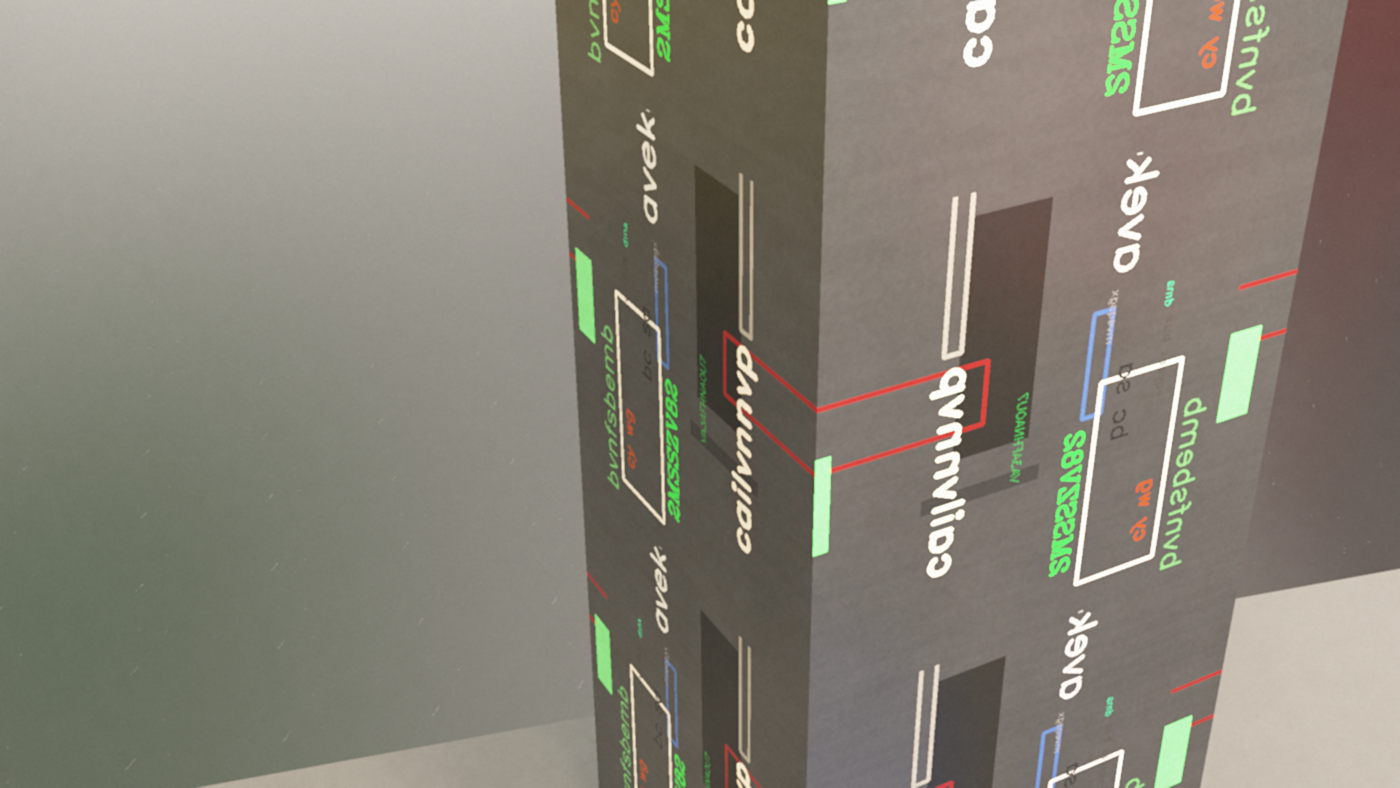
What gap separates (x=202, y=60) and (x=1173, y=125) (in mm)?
3573

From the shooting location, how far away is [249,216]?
280.6 centimetres

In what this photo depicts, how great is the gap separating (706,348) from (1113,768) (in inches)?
3.72

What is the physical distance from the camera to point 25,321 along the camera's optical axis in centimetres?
247.8

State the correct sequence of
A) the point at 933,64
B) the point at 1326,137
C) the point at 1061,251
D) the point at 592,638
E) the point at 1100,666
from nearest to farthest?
the point at 933,64
the point at 1061,251
the point at 1100,666
the point at 592,638
the point at 1326,137

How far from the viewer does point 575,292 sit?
245 millimetres

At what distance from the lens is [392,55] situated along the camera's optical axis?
11.597 feet

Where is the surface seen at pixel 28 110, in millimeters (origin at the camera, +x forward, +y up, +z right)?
(3266, 559, -1325)

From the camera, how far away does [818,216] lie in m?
0.175

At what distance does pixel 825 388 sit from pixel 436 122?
3.087 meters

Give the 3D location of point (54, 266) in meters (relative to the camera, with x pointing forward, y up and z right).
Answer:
(2.643, 0.204, -1.030)

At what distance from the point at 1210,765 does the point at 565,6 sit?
192 mm

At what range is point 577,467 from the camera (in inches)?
83.02

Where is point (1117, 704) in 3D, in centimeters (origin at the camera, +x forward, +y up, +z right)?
(24.0, -4.5, 6.0)

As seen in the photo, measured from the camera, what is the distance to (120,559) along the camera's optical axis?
6.382 ft

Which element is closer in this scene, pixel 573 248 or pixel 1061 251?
pixel 1061 251

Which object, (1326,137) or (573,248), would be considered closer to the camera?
(573,248)

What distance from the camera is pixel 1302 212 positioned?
211 mm

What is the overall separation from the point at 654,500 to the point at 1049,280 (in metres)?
0.070

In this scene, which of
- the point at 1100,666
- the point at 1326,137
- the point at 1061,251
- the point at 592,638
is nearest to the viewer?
the point at 1061,251

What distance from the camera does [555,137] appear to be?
310.8cm

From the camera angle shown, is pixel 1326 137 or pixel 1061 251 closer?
pixel 1061 251

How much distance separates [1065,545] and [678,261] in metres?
0.063
